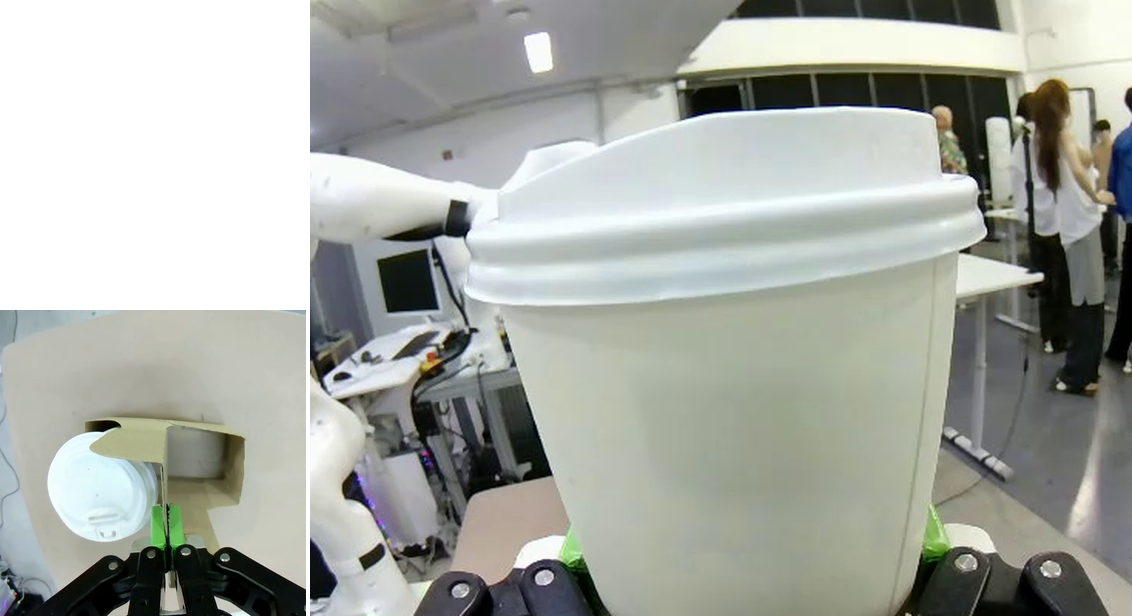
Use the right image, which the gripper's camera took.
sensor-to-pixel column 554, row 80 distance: 17.8 feet
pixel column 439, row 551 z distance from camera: 7.3 feet
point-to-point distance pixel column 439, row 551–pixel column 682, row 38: 14.6 feet
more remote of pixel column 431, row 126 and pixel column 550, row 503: pixel column 431, row 126
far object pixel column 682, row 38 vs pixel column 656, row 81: pixel column 656, row 81
